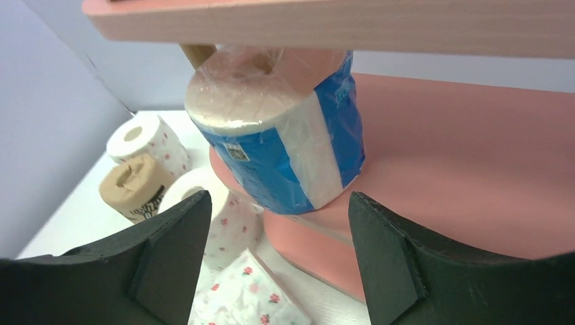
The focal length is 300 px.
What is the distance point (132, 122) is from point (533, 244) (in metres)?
0.615

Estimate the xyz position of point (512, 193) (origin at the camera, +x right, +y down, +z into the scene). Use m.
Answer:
(0.148, 0.021, 0.190)

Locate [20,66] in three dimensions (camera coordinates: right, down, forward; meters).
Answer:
(-0.578, -0.209, 0.633)

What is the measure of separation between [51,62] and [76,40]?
7.7 centimetres

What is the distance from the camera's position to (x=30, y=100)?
2.145 ft

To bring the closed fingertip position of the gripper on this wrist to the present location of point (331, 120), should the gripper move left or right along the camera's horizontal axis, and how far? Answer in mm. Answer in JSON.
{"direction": "right", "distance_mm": 31}

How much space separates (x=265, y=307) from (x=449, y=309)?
0.853 feet

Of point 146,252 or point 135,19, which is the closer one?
point 146,252

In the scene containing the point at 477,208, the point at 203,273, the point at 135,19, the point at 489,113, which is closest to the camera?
the point at 135,19

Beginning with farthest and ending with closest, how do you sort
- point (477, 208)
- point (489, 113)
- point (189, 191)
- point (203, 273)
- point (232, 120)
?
1. point (203, 273)
2. point (189, 191)
3. point (489, 113)
4. point (477, 208)
5. point (232, 120)

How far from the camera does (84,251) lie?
75 millimetres

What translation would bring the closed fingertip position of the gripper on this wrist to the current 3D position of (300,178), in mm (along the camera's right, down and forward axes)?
(13, -8, 43)

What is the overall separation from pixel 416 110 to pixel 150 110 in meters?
0.773

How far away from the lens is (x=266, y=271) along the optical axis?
306 mm

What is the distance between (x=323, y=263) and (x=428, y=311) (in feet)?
1.037

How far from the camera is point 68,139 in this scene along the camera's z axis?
72.9 cm

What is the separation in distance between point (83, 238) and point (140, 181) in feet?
0.829

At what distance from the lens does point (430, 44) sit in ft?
0.232

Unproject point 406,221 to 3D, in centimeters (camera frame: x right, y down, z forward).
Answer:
(4.3, 2.1, 10.4)

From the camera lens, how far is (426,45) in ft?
0.235

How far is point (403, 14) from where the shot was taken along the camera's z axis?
70 millimetres

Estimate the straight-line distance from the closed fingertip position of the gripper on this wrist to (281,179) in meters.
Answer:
0.043

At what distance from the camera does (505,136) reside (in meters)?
0.218

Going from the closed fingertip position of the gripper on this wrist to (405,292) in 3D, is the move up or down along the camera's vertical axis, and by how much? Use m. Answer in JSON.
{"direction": "down", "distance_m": 0.018}

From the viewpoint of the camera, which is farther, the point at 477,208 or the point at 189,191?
the point at 189,191

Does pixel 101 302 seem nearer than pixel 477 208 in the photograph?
Yes

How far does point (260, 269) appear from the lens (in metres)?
0.307
